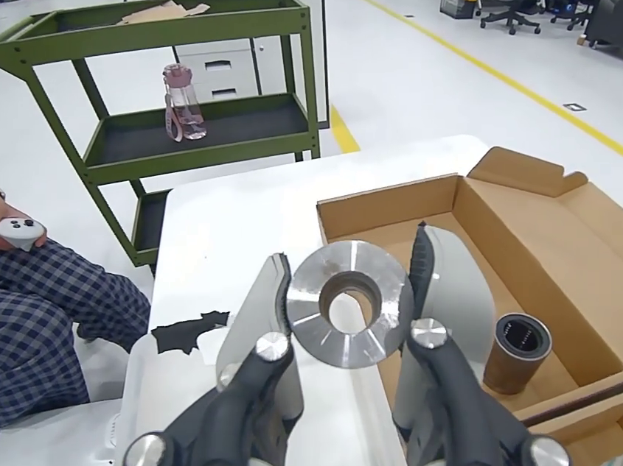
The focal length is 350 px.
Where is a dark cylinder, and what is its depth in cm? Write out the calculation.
Position in the image: (520, 339)
Edges: (509, 395), (529, 316)
Size in the image = sqrt((529 - 509)**2 + (395 - 316)**2) = 81 px
Physical size ~ 8.1 cm
Distance from the camera = focal length * physical size / size in the image = 350 * 8.1 / 81 = 35.0 cm
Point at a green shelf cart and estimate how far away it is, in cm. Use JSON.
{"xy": [130, 147], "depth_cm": 107.4}
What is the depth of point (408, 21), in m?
3.754
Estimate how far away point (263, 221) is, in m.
0.554
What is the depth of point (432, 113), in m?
2.179
